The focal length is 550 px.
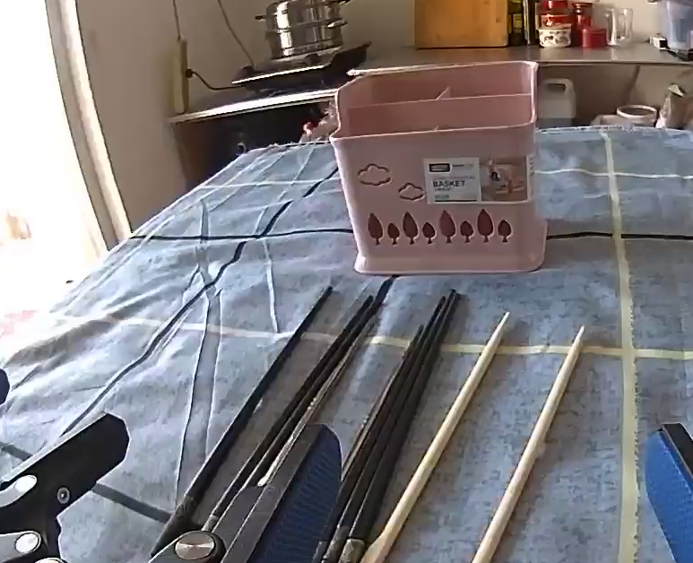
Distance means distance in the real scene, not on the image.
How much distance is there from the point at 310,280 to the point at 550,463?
0.251 m

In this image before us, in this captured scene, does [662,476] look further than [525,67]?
No

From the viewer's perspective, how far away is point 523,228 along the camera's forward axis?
1.246 feet

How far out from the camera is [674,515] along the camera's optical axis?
8.5 cm

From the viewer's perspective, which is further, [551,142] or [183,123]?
[183,123]

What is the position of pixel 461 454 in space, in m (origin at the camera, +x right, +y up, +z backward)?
(0.053, -0.084, -0.254)

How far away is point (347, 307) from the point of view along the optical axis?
39.4cm

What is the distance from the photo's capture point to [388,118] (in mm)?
416

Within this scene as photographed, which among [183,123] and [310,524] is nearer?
[310,524]

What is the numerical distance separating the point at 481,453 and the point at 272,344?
17.1cm

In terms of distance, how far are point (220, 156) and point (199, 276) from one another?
1.453m

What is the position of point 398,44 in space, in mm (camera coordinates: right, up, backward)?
(145, 814, -1778)

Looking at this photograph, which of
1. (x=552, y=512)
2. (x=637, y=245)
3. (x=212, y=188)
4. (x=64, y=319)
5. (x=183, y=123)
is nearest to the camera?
(x=552, y=512)

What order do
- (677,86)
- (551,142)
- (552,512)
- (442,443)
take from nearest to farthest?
(552,512) → (442,443) → (551,142) → (677,86)

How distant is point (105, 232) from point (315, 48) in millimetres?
852

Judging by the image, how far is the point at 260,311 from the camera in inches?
16.38

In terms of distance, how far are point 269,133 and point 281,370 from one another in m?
1.513

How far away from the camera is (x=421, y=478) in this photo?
0.799 ft

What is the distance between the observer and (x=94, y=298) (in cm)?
51.5

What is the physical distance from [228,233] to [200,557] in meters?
0.514

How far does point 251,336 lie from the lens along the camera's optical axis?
387mm

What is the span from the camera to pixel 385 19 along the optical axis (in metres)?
1.755

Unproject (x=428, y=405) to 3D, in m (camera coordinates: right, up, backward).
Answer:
(0.043, -0.067, -0.290)
